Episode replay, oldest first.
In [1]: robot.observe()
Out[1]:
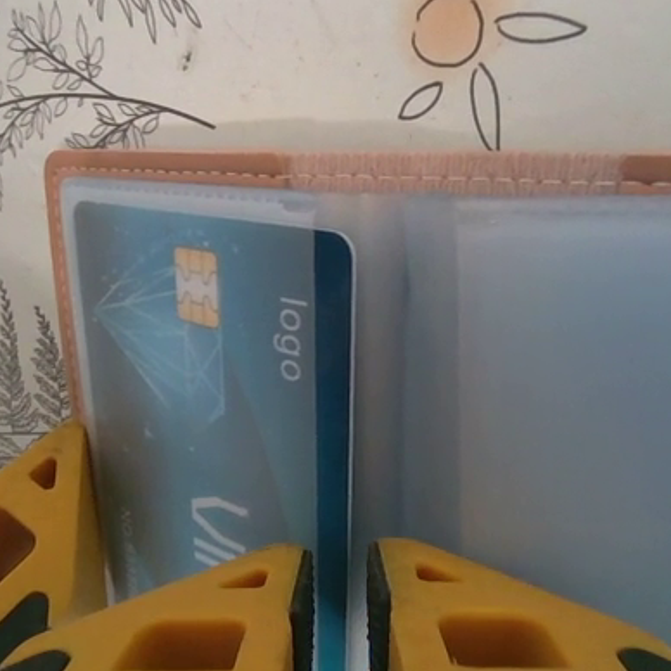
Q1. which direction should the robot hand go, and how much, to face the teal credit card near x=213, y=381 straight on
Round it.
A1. Left: 2 cm; up: 2 cm.

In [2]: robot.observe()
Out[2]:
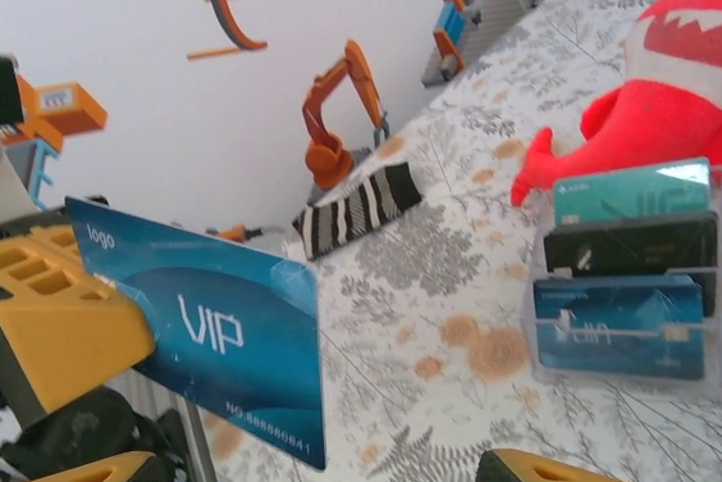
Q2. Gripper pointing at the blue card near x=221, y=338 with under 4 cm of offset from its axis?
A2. Yes.

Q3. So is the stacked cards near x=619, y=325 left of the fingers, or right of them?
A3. Right.

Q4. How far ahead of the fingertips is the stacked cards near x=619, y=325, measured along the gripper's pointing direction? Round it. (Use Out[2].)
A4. 19 cm.

